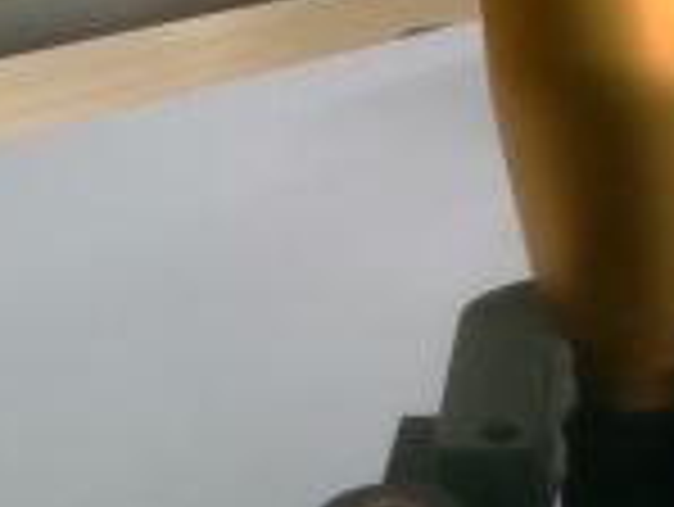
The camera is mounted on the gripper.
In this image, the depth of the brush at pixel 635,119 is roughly 7.1 centimeters.
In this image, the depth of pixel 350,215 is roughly 32.3 centimeters.
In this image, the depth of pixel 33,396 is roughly 25.7 centimeters.
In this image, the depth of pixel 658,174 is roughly 7.2 centimeters.
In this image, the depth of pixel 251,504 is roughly 22.7 centimeters.
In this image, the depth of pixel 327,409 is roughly 25.2 centimeters.
